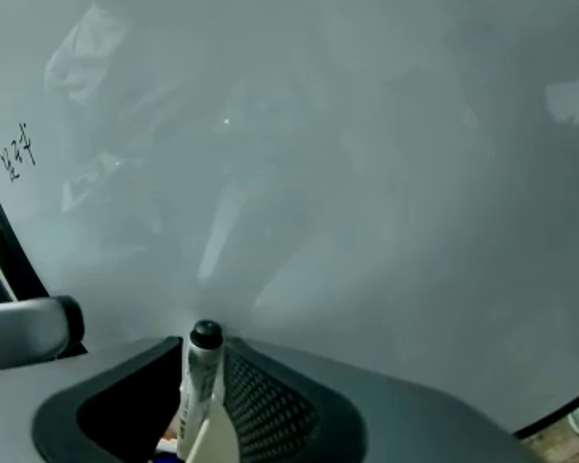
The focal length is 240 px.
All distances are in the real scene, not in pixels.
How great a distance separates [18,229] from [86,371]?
0.159 m

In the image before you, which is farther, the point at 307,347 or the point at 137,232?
the point at 307,347

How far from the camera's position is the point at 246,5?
64 millimetres

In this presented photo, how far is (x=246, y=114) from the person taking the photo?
3.07 inches

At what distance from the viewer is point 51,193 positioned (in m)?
0.092

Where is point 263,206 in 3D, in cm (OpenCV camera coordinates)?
(-0.9, -0.9, 8.8)

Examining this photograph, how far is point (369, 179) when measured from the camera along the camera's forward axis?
8.2cm

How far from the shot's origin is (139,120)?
79 mm

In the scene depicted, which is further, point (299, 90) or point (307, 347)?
point (307, 347)

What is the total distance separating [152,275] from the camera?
0.103 meters

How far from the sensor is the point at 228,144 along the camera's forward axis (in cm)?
8.2

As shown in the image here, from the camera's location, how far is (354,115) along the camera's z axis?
7.5 cm

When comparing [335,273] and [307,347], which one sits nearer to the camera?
[335,273]

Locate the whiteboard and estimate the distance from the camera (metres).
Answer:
[380,88], 0.071 metres

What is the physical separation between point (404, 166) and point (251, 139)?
51 mm

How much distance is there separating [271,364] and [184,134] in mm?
93

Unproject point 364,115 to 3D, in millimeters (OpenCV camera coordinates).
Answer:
(25, -36, 75)

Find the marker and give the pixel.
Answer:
(198, 399)

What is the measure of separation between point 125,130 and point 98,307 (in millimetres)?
115
